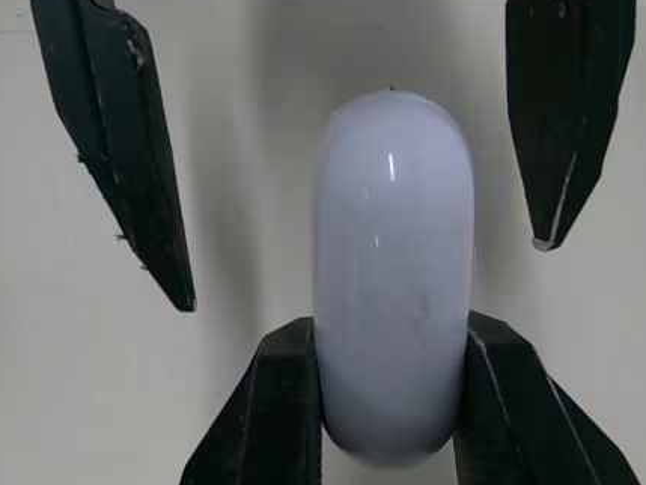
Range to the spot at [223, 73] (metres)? 0.190 m
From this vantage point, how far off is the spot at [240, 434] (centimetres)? 6.6 cm
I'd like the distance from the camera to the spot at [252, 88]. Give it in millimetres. 191 mm
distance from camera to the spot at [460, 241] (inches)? 2.9 in
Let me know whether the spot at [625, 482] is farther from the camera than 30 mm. yes
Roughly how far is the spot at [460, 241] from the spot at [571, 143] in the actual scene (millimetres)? 43 mm
